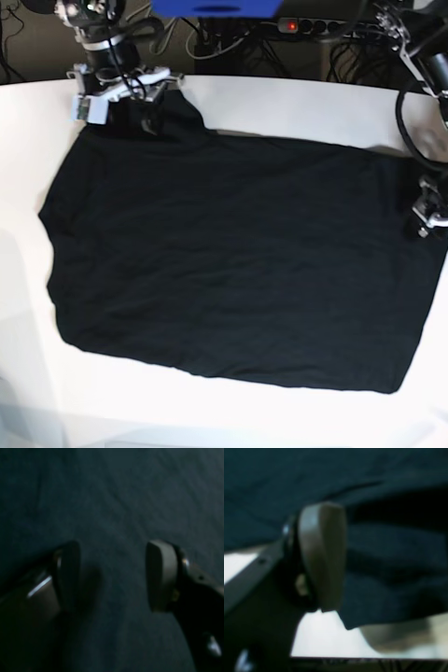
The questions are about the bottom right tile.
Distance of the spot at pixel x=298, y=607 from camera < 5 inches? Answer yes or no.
Yes.
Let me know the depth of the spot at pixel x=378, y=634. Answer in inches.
Roughly 7 inches.
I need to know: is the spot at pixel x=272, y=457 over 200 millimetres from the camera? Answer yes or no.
Yes.
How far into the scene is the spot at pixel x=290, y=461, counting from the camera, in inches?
Estimated at 9 inches.
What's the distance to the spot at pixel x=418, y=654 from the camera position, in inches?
Looks like 6 inches.
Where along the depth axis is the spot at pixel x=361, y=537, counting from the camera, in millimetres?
Around 162 millimetres.
